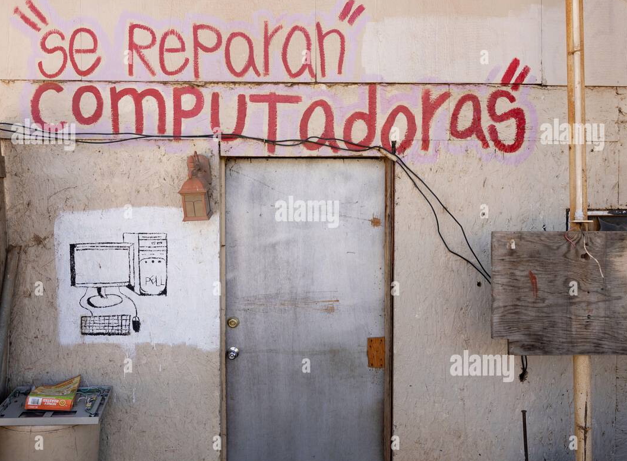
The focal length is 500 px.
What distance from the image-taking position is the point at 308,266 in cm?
351

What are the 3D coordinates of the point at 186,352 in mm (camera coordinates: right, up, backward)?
(-856, -822, -3353)

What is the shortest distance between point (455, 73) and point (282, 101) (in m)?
1.18

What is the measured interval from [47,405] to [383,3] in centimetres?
331

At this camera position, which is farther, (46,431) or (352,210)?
(352,210)

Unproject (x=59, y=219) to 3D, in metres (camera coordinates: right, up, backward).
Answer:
(-1.69, 0.07, -3.33)

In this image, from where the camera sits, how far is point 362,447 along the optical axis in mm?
3532

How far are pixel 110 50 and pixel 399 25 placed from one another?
192cm

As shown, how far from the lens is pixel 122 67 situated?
3.32m

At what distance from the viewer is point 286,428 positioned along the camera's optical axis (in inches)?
138

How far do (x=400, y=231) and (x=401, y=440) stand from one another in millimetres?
1431

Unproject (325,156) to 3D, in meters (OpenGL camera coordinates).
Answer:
(0.08, 0.50, -3.42)

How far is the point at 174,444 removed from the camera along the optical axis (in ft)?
11.0

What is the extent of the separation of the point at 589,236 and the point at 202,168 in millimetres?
2351

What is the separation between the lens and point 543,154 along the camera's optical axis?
3.47 metres

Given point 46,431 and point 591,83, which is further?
point 591,83

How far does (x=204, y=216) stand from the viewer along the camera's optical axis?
124 inches

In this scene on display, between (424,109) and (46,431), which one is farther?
(424,109)

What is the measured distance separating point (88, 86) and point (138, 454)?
2.48 metres

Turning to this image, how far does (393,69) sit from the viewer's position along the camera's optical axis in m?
3.41

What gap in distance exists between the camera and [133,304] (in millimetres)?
3347
